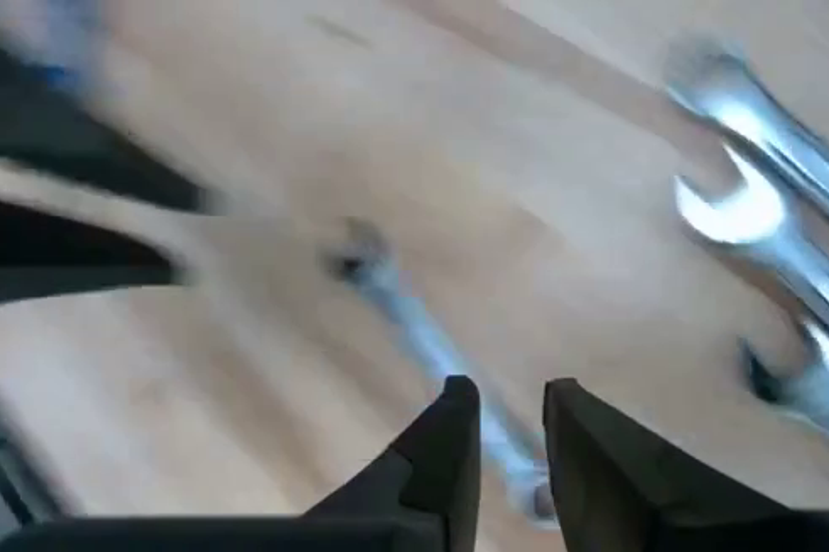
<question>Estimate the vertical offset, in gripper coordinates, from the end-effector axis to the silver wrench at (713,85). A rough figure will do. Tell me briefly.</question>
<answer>You'd move 6 cm up.</answer>
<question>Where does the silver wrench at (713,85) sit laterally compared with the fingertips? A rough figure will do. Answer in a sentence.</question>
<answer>I need to move sideways to line up with the silver wrench at (713,85), and the move is 5 cm right.</answer>
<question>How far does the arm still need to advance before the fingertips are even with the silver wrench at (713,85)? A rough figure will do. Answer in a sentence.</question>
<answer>Counting only the direction the gripper points, the silver wrench at (713,85) is ahead of the jaw tips by 4 cm.</answer>
